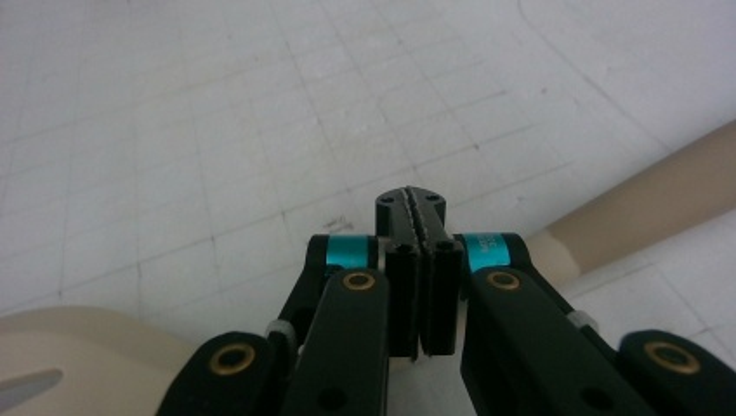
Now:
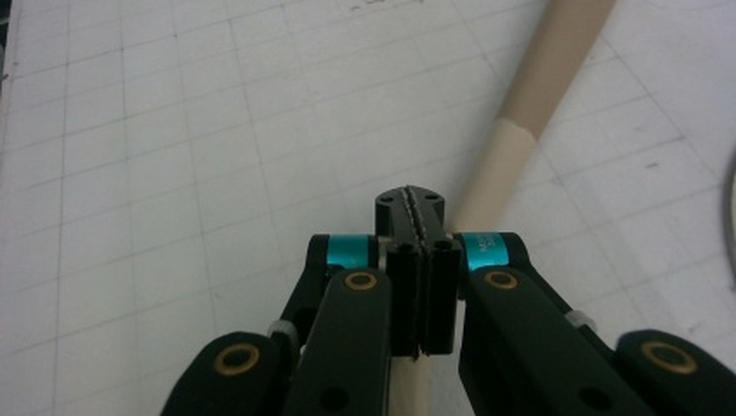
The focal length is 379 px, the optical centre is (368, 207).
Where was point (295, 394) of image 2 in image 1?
on the gripper
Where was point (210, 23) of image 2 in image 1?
[112, 269]
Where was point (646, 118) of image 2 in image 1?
out of view
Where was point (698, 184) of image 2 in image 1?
out of view
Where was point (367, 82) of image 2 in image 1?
hidden
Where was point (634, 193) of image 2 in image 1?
out of view
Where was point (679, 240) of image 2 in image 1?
out of view
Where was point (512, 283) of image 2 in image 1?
on the gripper
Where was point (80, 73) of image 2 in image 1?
out of view
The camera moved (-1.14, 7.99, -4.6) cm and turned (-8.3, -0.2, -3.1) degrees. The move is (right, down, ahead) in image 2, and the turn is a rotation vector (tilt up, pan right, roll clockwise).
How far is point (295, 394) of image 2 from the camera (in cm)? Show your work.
In image 1: it moves with the camera, so can't triangulate
Estimated depth: about 4.5 cm
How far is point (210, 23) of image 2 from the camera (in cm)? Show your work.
In image 1: (112, 269)
Lens distortion: small
With the camera's turn undone = (112, 269) rotated by (8.3, 0.2, 3.1) degrees = (115, 200)
Parallax in y = 200 - 23 = 177 px
Pixels from centre = 200 - 207 = -7 px
Depth = (focal length * move down - pixels from centre * move ahead) / parallax = (379 * 7.99 - (-7) * (-4.6)) / 177 = (3028.21 - 32.2) / 177 = 2996.01 / 177 = 16.9 cm
